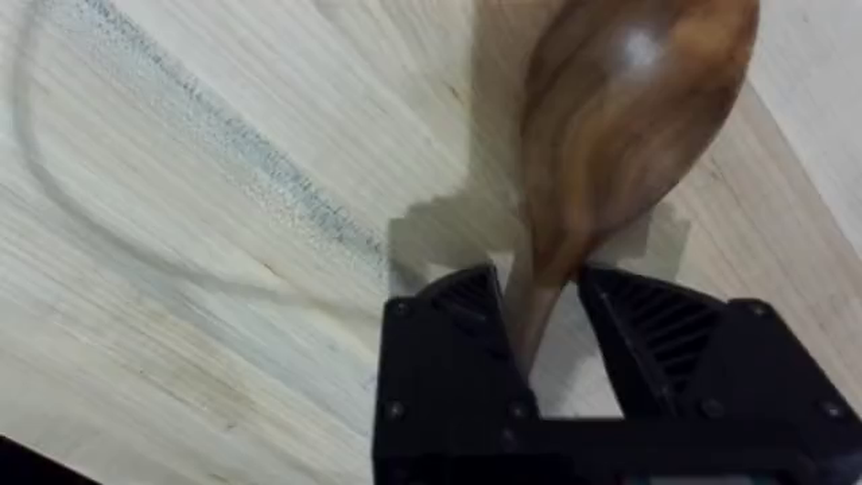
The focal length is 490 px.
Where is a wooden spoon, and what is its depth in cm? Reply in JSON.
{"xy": [636, 76], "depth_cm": 14.5}
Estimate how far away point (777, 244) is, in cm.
20.1
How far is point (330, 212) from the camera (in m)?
0.194
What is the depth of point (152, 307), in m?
0.216
